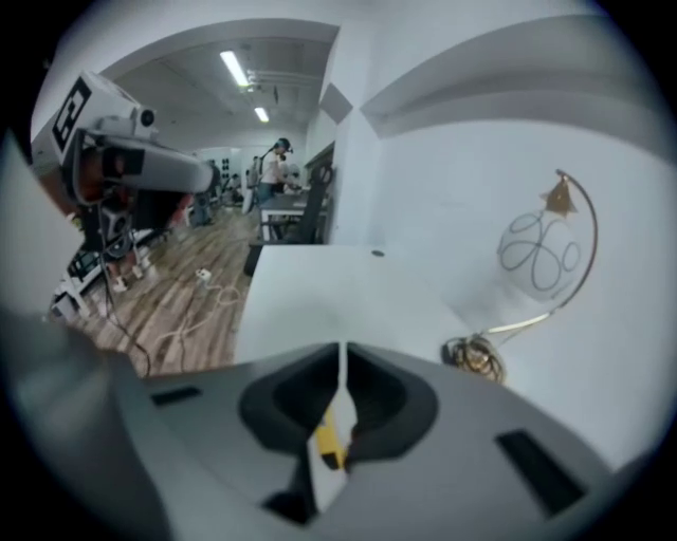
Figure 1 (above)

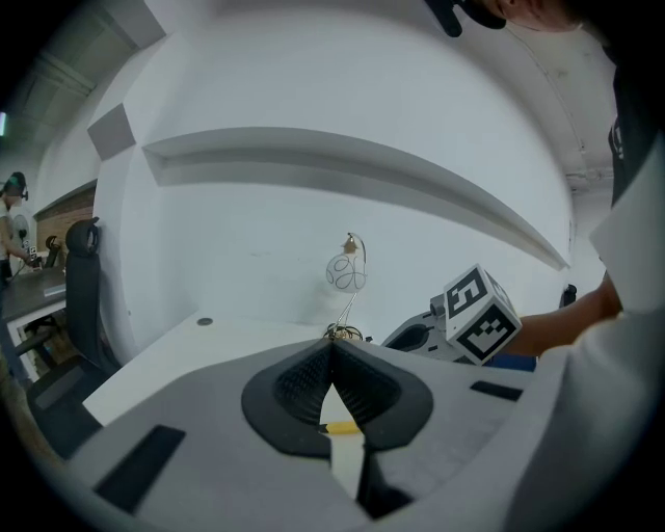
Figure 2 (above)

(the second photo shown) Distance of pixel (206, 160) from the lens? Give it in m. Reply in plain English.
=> Pixel (206, 160) sits about 0.52 m away.
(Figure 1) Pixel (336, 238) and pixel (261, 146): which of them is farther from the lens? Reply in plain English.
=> Pixel (261, 146) is the more distant one.
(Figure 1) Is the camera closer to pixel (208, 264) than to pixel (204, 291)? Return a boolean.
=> False
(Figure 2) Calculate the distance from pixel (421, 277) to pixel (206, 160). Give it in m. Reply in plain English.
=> I'd say 1.17 m.
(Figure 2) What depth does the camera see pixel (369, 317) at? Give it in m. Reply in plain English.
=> Somewhere near 0.71 m.
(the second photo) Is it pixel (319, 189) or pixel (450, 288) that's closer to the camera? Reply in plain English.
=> That's pixel (450, 288).
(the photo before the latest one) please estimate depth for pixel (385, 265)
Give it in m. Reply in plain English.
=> Looks like 0.67 m.
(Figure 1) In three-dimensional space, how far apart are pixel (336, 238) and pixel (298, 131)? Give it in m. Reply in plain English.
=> Around 6.77 m, point to point.
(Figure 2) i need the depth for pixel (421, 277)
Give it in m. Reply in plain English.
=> 0.71 m, roughly.
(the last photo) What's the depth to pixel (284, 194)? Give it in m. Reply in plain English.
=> It's 0.59 m away.
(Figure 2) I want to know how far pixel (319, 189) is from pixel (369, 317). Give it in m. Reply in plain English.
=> Best guess: 0.61 m.
